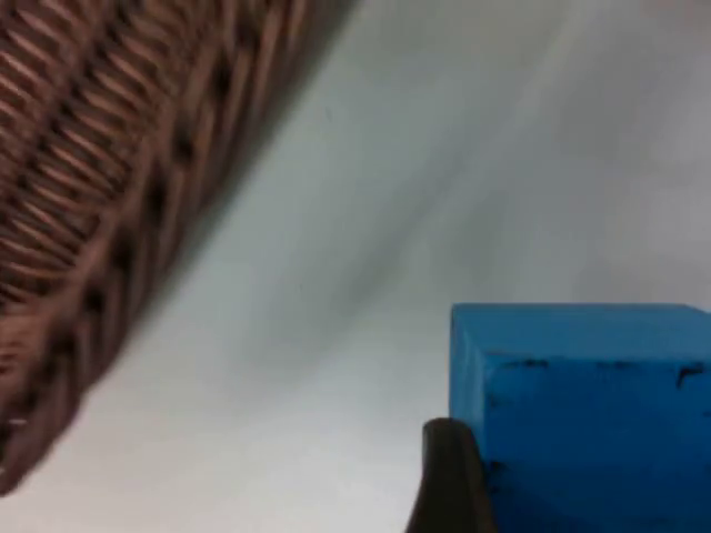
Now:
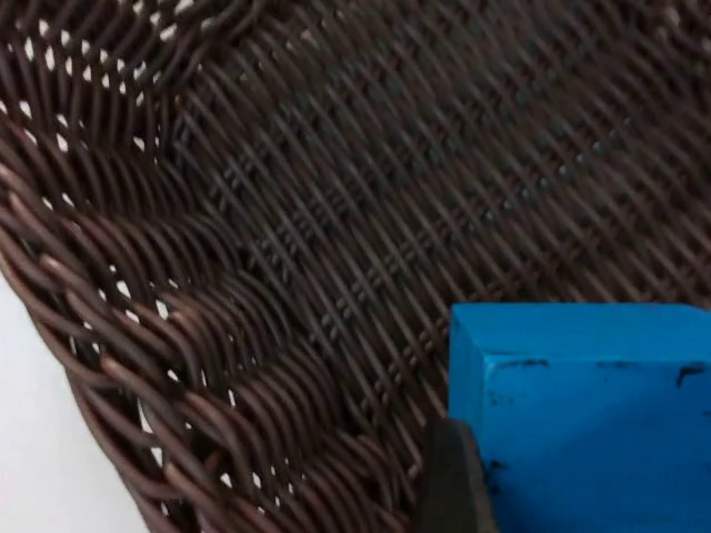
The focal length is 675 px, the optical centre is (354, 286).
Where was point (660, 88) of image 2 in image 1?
out of view
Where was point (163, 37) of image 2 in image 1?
out of view
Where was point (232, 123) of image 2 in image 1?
out of view
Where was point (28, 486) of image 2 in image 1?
out of view
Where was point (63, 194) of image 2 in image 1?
out of view
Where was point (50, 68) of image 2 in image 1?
out of view
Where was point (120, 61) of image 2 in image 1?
out of view
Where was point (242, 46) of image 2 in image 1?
out of view
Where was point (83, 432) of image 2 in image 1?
out of view
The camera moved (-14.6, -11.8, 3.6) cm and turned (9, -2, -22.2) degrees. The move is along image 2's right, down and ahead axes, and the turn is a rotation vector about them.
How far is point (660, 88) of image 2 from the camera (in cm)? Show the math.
Match in image 1: out of view, so can't triangulate
Depth by eye ≈ 18.1 cm
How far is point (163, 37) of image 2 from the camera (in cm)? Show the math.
Match in image 1: out of view, so can't triangulate
Depth by eye ≈ 18.2 cm
